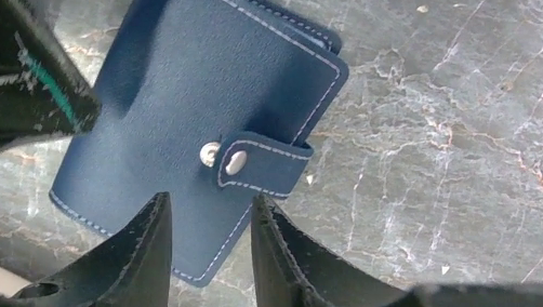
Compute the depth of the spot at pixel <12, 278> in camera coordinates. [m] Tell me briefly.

The spot at pixel <12, 278> sits 0.200 m from the camera.

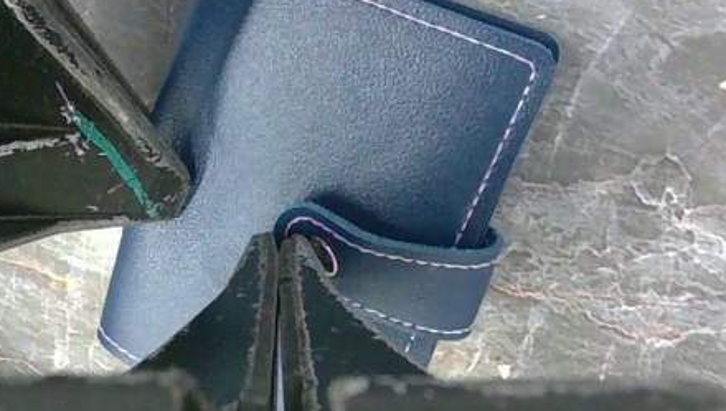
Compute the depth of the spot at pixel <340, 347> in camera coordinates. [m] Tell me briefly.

The spot at pixel <340, 347> sits 0.088 m from the camera.

